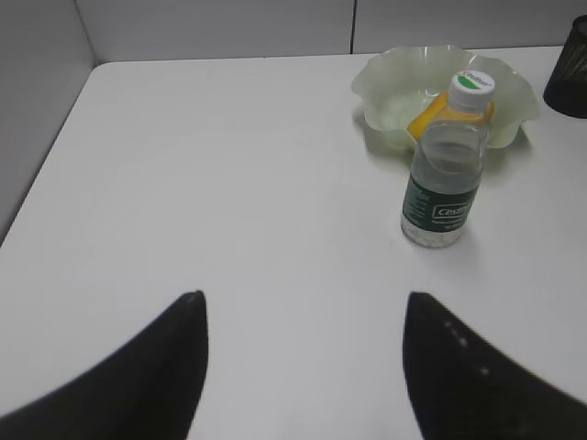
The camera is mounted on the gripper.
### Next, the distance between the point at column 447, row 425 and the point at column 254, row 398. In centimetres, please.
28.4 cm

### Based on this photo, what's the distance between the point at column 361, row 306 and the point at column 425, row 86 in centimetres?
35.3 cm

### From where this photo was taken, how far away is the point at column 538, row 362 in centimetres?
36.2 cm

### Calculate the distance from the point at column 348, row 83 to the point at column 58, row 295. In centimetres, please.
45.6 cm

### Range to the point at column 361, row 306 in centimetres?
39.9 cm

